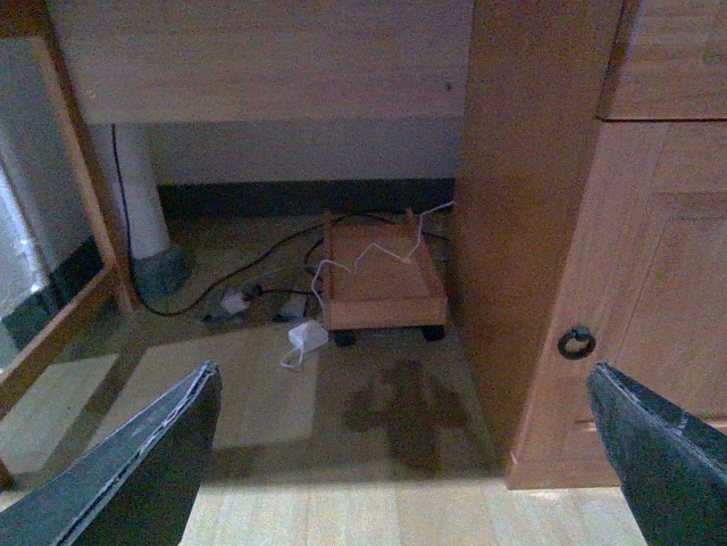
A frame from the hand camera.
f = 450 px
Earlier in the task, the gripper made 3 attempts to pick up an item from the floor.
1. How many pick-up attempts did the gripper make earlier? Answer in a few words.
3 attempts
2. For this image, is pixel (195, 322) less than 500 mm away from the camera?
No
3. Report the depth value at pixel (185, 406).
Approx. 82 mm
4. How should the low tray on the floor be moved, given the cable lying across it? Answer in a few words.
Clear the cable first, then move slowly
5. Between the white adapter @ (308, 337) and pixel (687, 299), what's the distance?
Approx. 654 mm
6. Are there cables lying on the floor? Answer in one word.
Yes
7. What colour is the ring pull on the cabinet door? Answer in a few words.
Black
